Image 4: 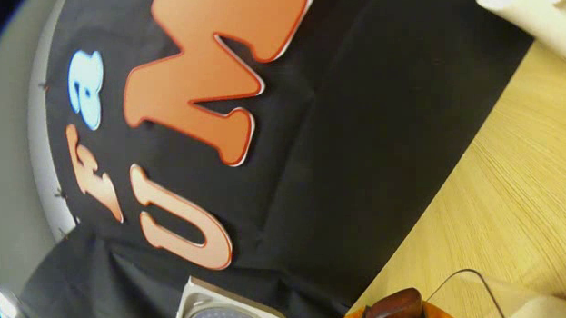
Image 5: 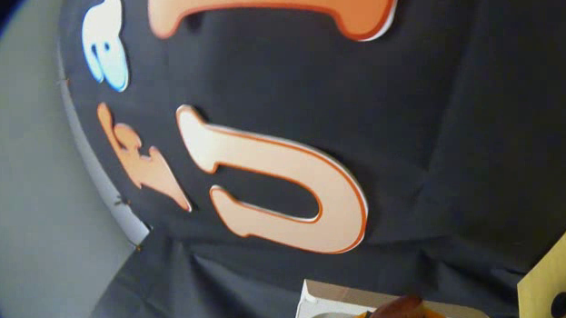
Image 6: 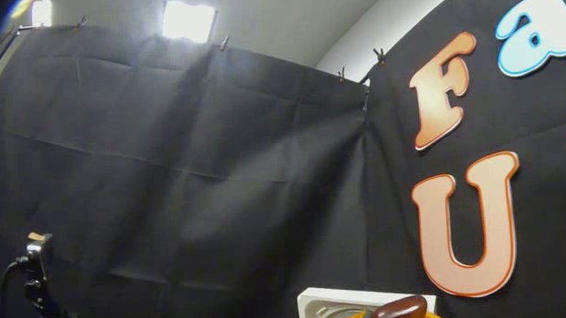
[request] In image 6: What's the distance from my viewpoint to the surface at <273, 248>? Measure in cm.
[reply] 93.4
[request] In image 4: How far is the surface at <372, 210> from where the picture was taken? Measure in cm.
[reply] 53.7
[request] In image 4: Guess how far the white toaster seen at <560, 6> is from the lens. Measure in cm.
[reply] 14.1
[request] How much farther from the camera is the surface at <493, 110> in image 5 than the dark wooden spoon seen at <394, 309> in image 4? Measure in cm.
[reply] 13.2
